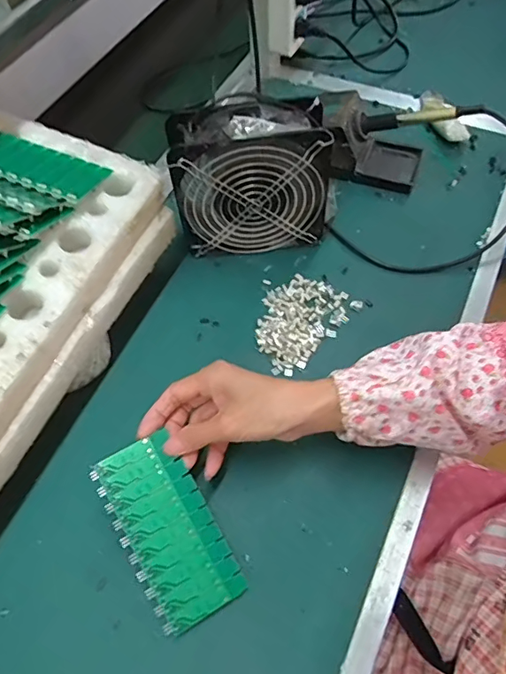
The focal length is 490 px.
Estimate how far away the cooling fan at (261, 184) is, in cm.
49.8
